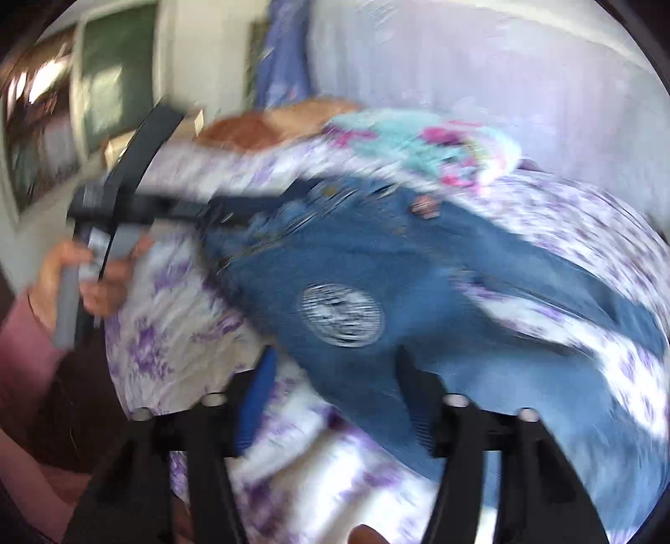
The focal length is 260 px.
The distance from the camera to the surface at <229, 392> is 8.0 cm.
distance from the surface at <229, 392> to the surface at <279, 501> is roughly 9.2 cm
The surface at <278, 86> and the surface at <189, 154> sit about 89.3 cm from each other.
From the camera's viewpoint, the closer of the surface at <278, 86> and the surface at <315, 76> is the surface at <315, 76>.
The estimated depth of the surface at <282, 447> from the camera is 13.1 cm.
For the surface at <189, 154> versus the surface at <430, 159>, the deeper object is the surface at <189, 154>.
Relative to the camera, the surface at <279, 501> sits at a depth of 10.8 cm.
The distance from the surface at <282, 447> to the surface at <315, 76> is 126.0 cm.
